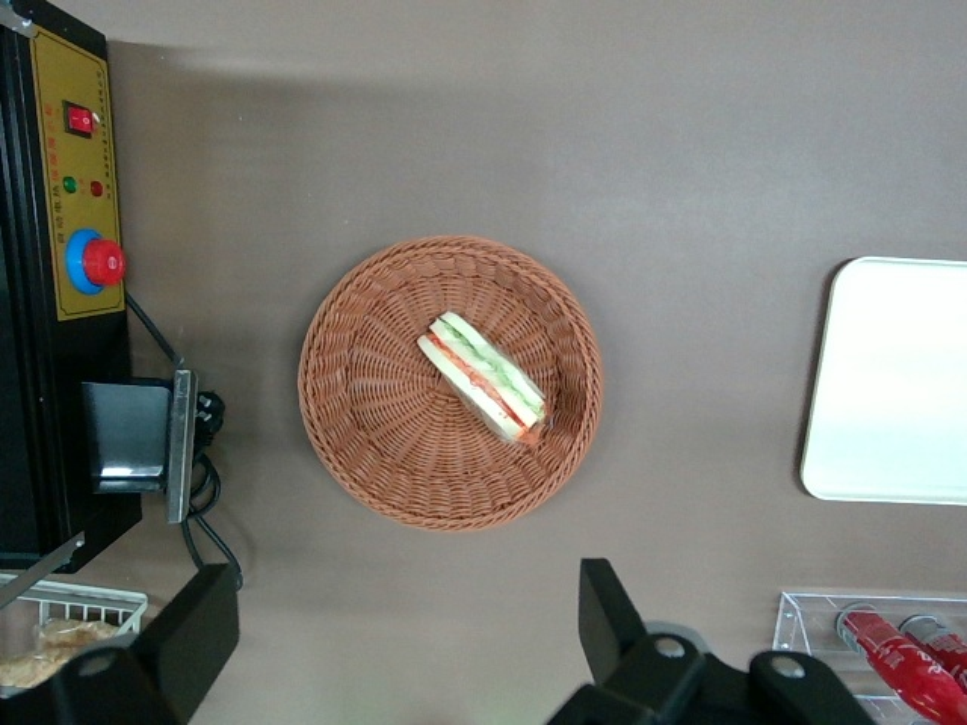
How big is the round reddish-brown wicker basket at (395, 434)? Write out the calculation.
Real size ~ 29.1 cm
Edges: (298, 382), (602, 382)
Apparent size = 602 - 298 = 304 px
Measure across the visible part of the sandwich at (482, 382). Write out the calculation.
Real size ~ 5.3 cm
Edges: (464, 401), (506, 359)
Apparent size = sqrt((506 - 464)**2 + (401 - 359)**2) = 59 px
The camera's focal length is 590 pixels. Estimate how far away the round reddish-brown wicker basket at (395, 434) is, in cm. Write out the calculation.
Depth = focal length * real size / apparent size = 590 * 29.1 / 304 = 56.5 cm
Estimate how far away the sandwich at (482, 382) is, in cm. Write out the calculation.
Depth = focal length * real size / apparent size = 590 * 5.3 / 59 = 53.0 cm
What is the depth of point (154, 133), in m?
0.571
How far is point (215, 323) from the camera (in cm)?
60.8
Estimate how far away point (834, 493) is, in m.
0.651
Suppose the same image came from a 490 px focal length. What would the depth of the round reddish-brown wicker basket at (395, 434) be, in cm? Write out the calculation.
Depth = focal length * real size / apparent size = 490 * 29.1 / 304 = 46.9 cm
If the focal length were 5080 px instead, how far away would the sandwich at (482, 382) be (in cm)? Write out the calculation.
Depth = focal length * real size / apparent size = 5080 * 5.3 / 59 = 456.3 cm
